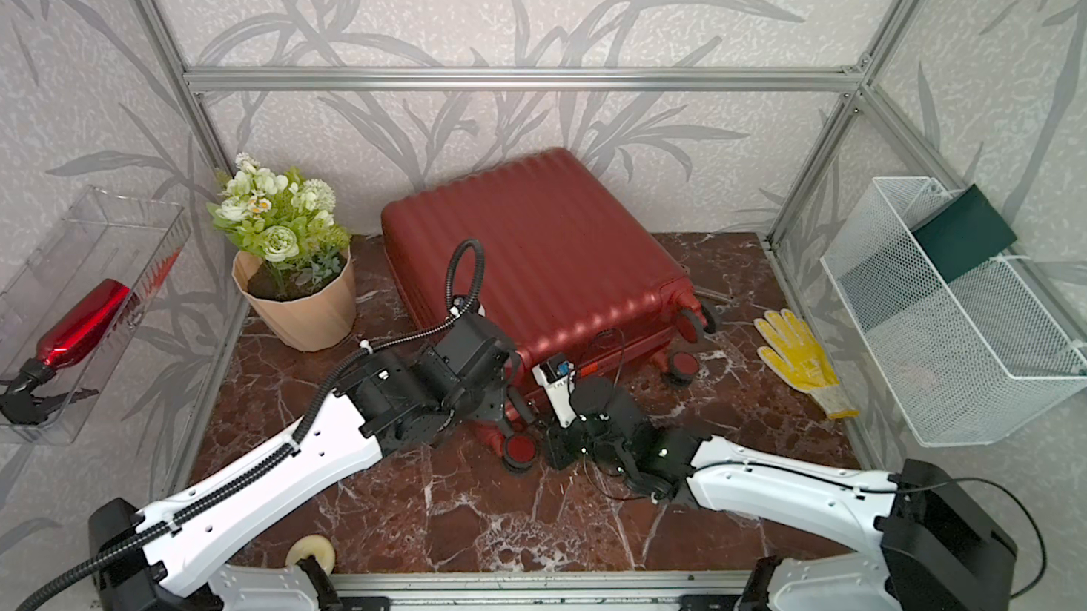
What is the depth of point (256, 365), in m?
1.030
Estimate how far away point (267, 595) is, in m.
0.555
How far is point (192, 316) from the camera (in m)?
1.029
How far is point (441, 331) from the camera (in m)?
0.542
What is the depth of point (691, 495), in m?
0.583
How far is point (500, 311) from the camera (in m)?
0.798
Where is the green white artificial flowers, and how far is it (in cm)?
(301, 244), 86.2 cm
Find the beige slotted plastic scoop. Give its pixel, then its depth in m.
(711, 271), 1.178 m
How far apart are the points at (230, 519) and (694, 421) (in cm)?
77.3
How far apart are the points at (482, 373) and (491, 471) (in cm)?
41.9
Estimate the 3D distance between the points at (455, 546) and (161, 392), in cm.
56.2
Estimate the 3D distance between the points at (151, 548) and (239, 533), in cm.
5.8
